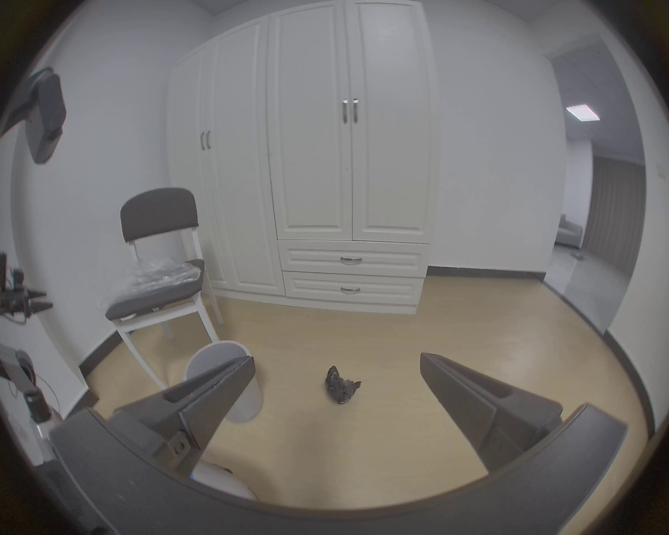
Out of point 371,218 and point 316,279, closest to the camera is point 371,218.
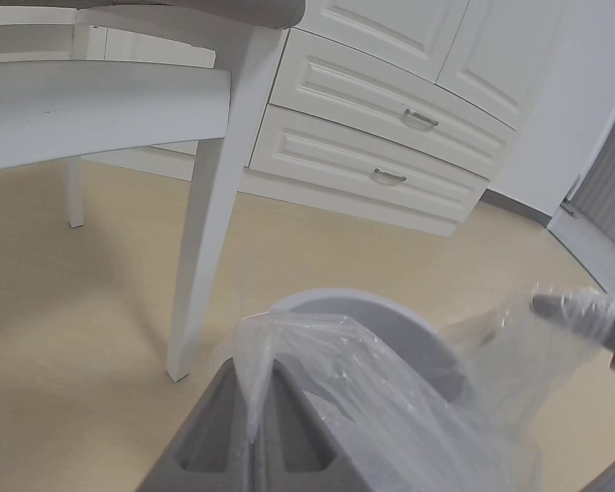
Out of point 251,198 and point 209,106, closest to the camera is point 209,106.
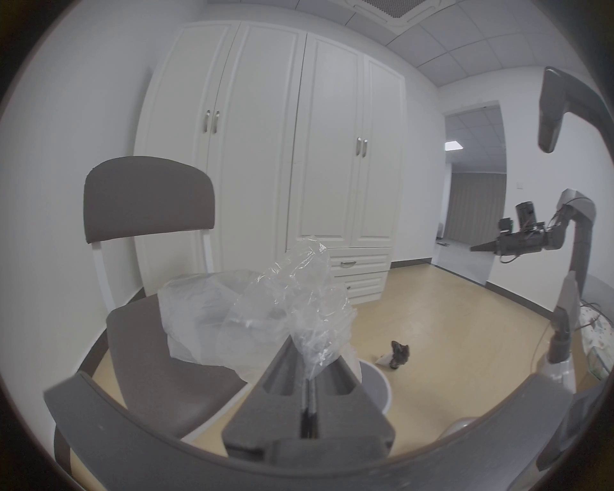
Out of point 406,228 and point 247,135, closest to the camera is point 247,135.
